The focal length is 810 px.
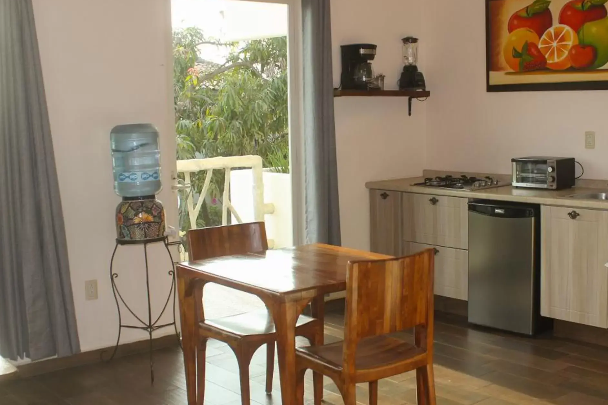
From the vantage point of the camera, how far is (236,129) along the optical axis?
5.36 m

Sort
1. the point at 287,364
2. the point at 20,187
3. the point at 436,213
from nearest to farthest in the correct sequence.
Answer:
1. the point at 287,364
2. the point at 20,187
3. the point at 436,213

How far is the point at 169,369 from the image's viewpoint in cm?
454

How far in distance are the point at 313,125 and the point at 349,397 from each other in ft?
8.88

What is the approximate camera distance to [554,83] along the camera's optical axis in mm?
5279

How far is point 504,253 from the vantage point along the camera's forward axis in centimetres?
493

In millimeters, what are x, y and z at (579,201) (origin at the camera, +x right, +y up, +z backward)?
(1592, 5, -4564)

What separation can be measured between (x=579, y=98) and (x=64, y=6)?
10.5ft

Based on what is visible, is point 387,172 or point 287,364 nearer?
point 287,364

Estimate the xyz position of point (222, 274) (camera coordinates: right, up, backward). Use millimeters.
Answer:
(-333, -296, -3351)

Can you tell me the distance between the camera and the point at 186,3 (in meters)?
5.03

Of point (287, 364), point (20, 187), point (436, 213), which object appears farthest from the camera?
point (436, 213)

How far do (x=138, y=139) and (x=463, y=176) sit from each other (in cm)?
237

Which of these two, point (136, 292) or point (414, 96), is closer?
point (136, 292)

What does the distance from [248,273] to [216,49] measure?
227 cm

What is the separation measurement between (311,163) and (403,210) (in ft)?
2.55

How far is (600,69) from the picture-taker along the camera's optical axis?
501 cm

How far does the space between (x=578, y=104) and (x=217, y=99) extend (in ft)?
7.71

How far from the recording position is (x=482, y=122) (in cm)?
578

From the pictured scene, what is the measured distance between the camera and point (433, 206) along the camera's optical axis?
5.43m

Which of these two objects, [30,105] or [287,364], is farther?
[30,105]

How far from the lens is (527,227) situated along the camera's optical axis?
4.80 metres

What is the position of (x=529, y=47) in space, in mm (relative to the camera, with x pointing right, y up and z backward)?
(1532, 1053, -5404)
